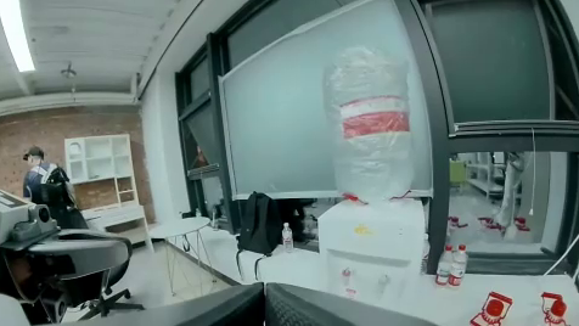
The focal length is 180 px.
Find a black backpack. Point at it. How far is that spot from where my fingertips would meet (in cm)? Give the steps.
Where the fingertips would meet: at (252, 277), depth: about 10.7 cm
Black backpack: at (259, 223), depth: about 152.0 cm
Ahead = object depth - fingertip depth = 152.0 - 10.7 = 141.3 cm
Right of the fingertips: about -3.0 cm
Down from the fingertips: about 21.8 cm
Total distance = sqrt(ahead^2 + right^2 + down^2) = sqrt(141.3^2 + (-3.0)^2 + 21.8^2) = 143.0 cm
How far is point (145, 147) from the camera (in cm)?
332.8
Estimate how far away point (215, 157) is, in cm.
222.9
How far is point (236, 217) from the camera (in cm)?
213.0
